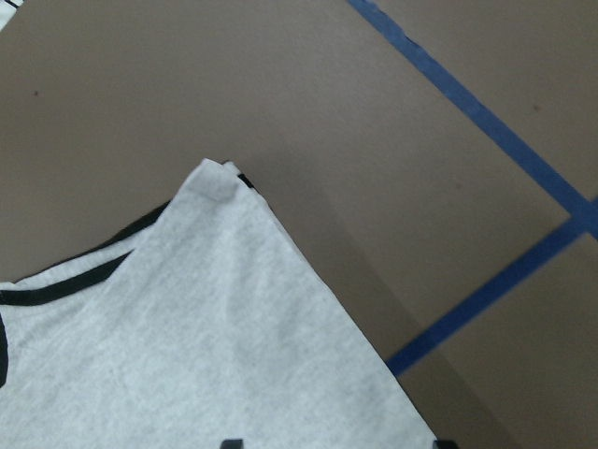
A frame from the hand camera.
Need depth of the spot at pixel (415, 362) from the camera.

227 mm.

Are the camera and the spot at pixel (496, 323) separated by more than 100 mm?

Yes.

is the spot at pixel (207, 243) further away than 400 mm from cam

No.

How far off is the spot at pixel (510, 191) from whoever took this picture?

222 mm.

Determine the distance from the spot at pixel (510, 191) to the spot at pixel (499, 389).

99 mm.

